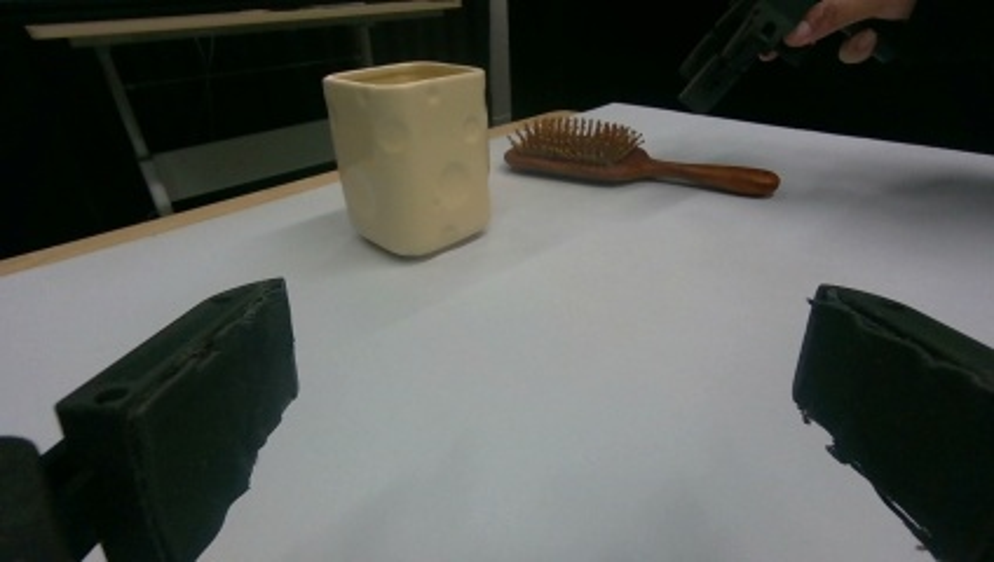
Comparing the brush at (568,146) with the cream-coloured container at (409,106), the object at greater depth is the brush.
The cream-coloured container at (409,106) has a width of ten centimetres.
